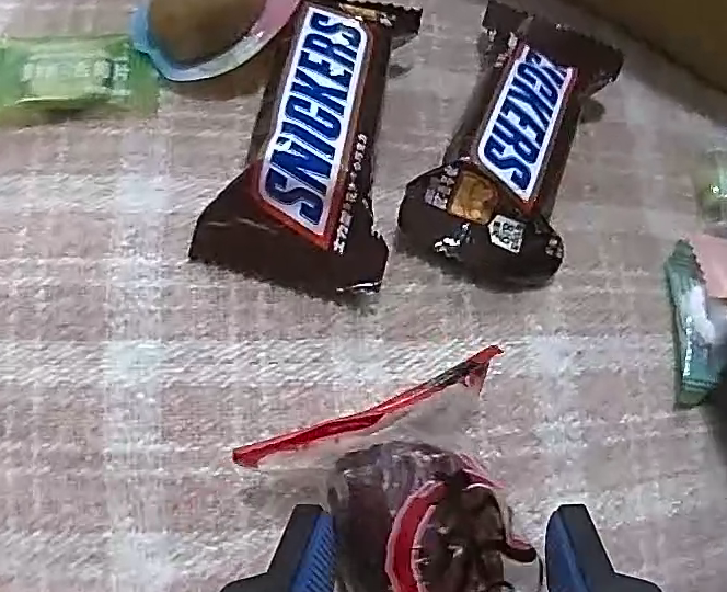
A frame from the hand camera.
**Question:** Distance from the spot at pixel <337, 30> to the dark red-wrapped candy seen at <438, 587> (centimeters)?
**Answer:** About 12.3 cm apart.

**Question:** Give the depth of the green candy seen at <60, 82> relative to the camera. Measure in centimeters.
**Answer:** Its depth is about 14.6 cm.

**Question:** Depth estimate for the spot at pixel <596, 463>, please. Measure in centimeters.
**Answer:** The spot at pixel <596, 463> sits about 15.5 cm away.

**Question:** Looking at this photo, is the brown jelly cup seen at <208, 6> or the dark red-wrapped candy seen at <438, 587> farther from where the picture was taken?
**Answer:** The brown jelly cup is the more distant one.

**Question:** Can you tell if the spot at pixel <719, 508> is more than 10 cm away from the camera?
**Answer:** Yes

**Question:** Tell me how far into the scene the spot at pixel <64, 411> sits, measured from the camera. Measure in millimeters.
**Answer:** 127 mm or so.

